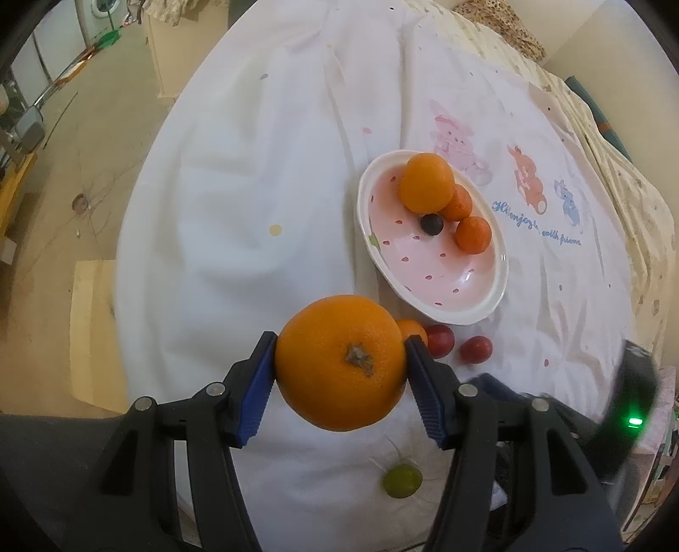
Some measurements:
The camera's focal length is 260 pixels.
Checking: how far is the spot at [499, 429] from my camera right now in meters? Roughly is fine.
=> Seen from the camera, the spot at [499, 429] lies at a depth of 0.06 m.
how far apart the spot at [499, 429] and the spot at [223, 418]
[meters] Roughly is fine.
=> Measured in 3D, the distance from the spot at [499, 429] to the spot at [223, 418] is 0.08 m.
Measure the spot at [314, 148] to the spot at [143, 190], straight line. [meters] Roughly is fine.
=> The segment joining the spot at [314, 148] and the spot at [143, 190] has a length of 0.18 m.
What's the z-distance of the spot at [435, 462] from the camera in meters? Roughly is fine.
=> The spot at [435, 462] appears at a camera distance of 0.18 m.
